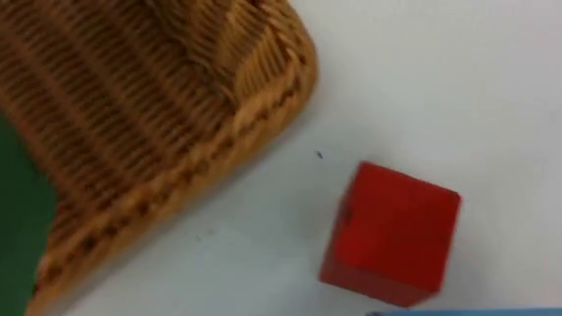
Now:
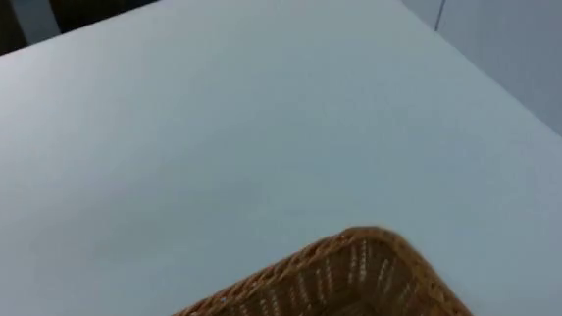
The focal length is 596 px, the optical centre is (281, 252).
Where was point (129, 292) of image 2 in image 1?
out of view
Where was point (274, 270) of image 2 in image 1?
out of view
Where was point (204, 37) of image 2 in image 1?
out of view
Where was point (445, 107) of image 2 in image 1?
out of view
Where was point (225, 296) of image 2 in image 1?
out of view
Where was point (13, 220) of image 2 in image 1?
out of view
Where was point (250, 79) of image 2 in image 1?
out of view
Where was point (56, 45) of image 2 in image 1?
out of view
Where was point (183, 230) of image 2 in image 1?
out of view
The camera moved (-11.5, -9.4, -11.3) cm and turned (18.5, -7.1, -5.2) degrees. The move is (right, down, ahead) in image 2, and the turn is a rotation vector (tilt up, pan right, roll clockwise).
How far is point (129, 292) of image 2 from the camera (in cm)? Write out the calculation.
Same point in image 1: out of view, so can't triangulate
Depth ≈ 50.1 cm
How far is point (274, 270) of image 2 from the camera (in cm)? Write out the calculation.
Same point in image 1: out of view, so can't triangulate
Depth ≈ 44.4 cm
